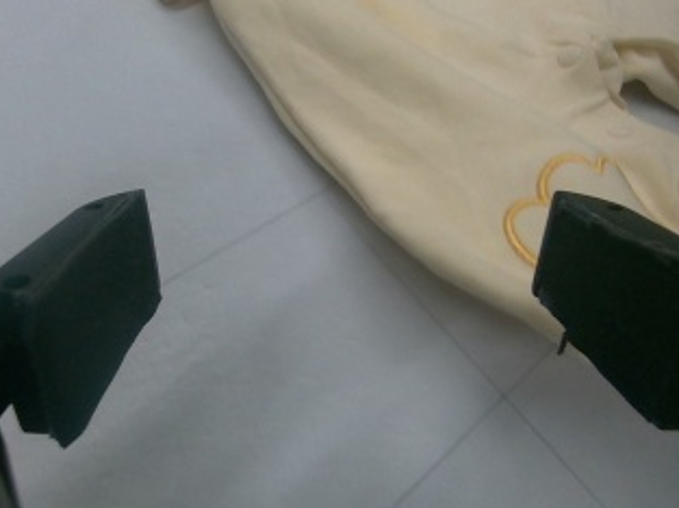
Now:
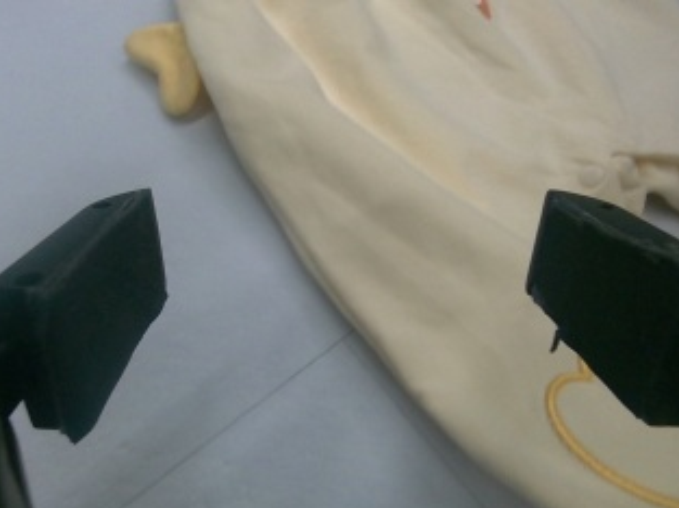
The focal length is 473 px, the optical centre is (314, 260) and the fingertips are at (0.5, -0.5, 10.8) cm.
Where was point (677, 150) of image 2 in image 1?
[660, 35]
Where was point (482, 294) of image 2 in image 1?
[448, 135]
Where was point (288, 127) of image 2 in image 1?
out of view
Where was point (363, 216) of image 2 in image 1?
[337, 70]
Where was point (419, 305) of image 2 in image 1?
[387, 144]
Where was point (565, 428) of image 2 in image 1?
[519, 242]
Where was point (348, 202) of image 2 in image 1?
[324, 59]
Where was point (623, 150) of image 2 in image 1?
[603, 34]
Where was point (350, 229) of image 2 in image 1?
[324, 81]
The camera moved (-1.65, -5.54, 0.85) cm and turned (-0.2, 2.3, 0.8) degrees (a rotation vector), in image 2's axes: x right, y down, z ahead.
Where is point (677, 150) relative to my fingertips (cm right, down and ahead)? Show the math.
In image 1: (660, 35)
Lens distortion: small
Without the rotation = (660, 35) rotated by (0.2, -2.3, -0.8) degrees = (629, 35)
Disparity in y = 35 - 150 = -115 px
Pixels from centre = 35 - 260 = -225 px
Depth = (focal length * move down - pixels from centre * move ahead) / disparity = (473 * (-5.54) - (-225) * 0.85) / (-115) = (-2620.42 - (-191.25)) / (-115) = -2429.17 / (-115) = 21.1 cm
Right of the camera ≈ 16.4 cm
Down from the camera ≈ -5.0 cm
Offset = (right, down, depth) - fingertips = (16.4, -5.0, 21.1) - (0.5, -0.5, 10.8) = (15.9, -4.5, 10.3) cm
Would closing now pinch that exact spot? no
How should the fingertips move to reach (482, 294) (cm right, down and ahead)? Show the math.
In image 1: (448, 135)
Lens distortion: small
Without the rotation = (448, 135) rotated by (0.2, -2.3, -0.8) degrees = (426, 133)
Disparity in y = 133 - 294 = -161 px
Pixels from centre = 133 - 260 = -127 px
Depth = (focal length * move down - pixels from centre * move ahead) / disparity = (473 * (-5.54) - (-127) * 0.85) / (-161) = (-2620.42 - (-107.95)) / (-161) = -2512.47 / (-161) = 15.6 cm
Right of the camera = (x - centre x) * depth / focal length = (482 - 314) * 15.6 / 473 = 5.5 cm
Down from the camera = (y - centre y) * depth / focal length = (294 - 260) * 15.6 / 473 = 1.1 cm
Offset = (right, down, depth) - fingertips = (5.5, 1.1, 15.6) - (0.5, -0.5, 10.8) = (5.0, 1.6, 4.8) cm
Would closing now pinch that exact spot? no
